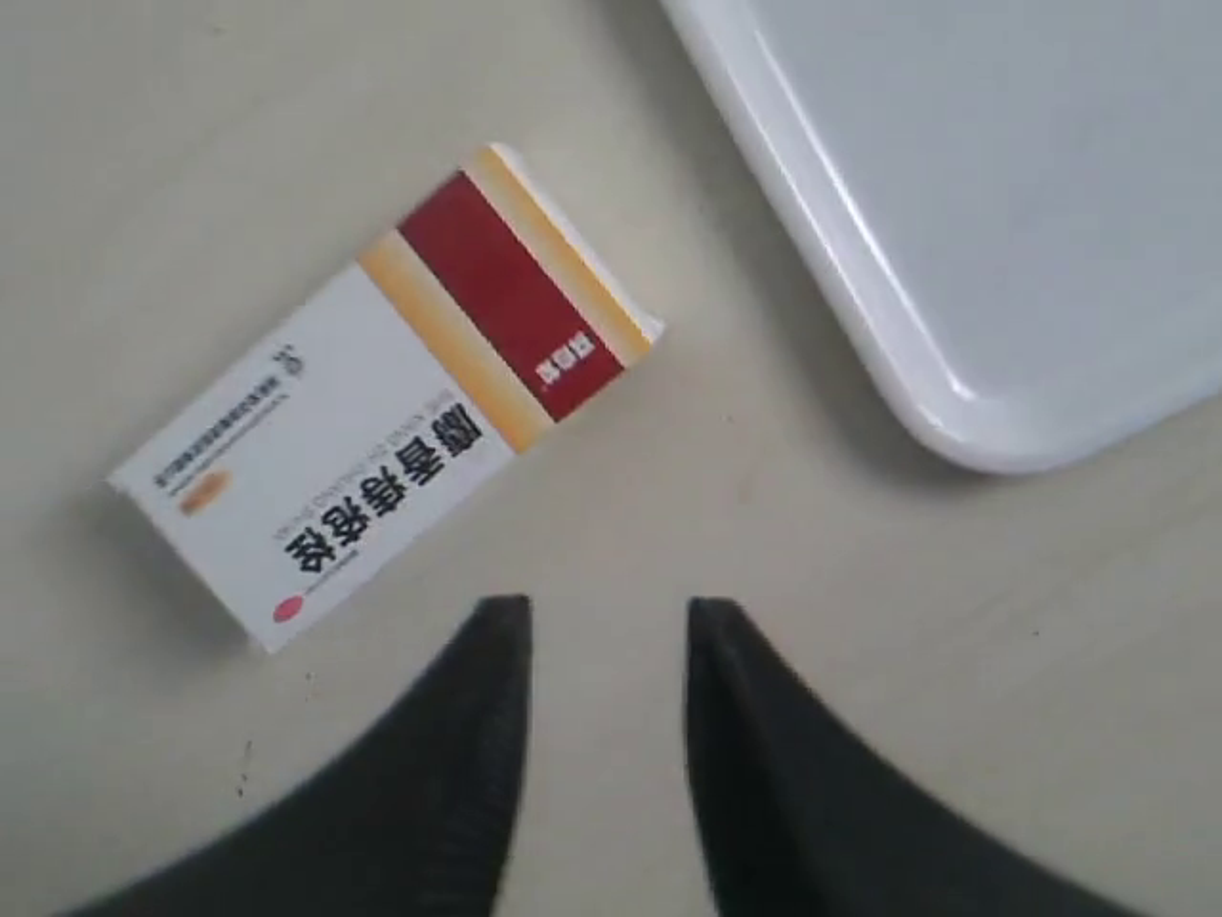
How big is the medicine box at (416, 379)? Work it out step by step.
Real size ~ 12.5 cm
Endpoints: (194, 573), (580, 236)
Size in the image = sqrt((580 - 194)**2 + (573 - 236)**2) = 512 px
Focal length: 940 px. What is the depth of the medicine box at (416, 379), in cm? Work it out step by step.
Depth = focal length * real size / size in the image = 940 * 12.5 / 512 = 22.9 cm
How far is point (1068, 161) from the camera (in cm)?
22.2
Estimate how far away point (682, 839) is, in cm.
26.1
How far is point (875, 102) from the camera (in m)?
0.227
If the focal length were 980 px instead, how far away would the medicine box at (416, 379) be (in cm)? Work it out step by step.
Depth = focal length * real size / size in the image = 980 * 12.5 / 512 = 23.9 cm
